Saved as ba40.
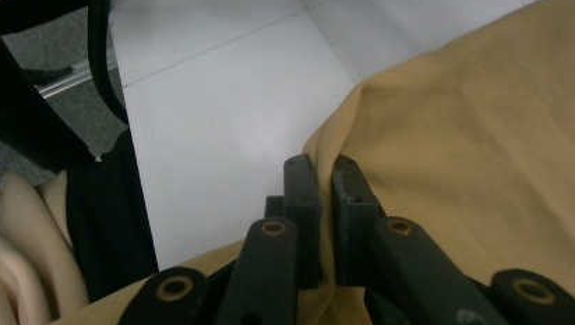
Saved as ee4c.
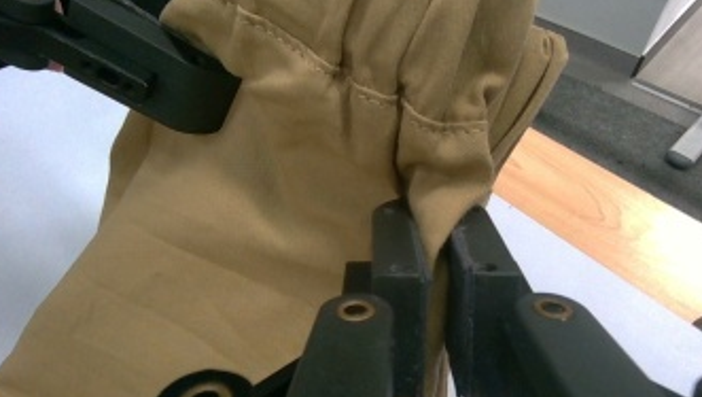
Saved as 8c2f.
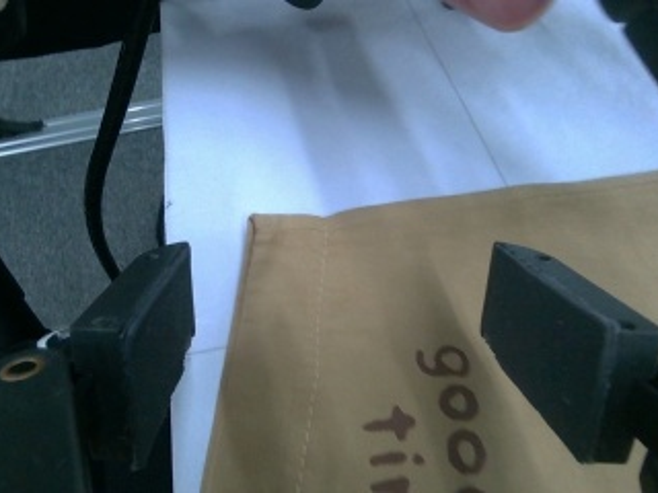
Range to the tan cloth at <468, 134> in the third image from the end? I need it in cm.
The distance between the lens and the tan cloth at <468, 134> in the third image from the end is 10.2 cm.
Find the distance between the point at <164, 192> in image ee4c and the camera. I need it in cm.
The point at <164, 192> in image ee4c appears at a camera distance of 12.7 cm.
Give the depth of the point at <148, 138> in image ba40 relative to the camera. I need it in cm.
The camera depth at the point at <148, 138> in image ba40 is 14.6 cm.
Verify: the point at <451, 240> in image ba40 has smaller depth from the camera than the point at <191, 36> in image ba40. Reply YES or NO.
YES
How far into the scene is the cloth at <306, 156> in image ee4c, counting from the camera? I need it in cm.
Seen from the camera, the cloth at <306, 156> in image ee4c lies at a depth of 10.5 cm.
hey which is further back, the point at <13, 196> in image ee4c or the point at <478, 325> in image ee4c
From the camera's viewpoint, the farther of the point at <13, 196> in image ee4c and the point at <478, 325> in image ee4c is the point at <13, 196> in image ee4c.
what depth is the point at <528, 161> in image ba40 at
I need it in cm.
The depth of the point at <528, 161> in image ba40 is 9.7 cm.
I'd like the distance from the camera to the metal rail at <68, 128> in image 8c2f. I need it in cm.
The z-distance from the camera to the metal rail at <68, 128> in image 8c2f is 99.3 cm.
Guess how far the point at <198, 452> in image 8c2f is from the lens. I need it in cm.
Judging by eye, the point at <198, 452> in image 8c2f is 10.3 cm from the camera.
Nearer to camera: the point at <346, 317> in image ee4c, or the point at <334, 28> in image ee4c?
Of the point at <346, 317> in image ee4c and the point at <334, 28> in image ee4c, the lower depth value goes to the point at <346, 317> in image ee4c.
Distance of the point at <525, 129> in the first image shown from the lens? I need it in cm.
The depth of the point at <525, 129> in the first image shown is 10.1 cm.
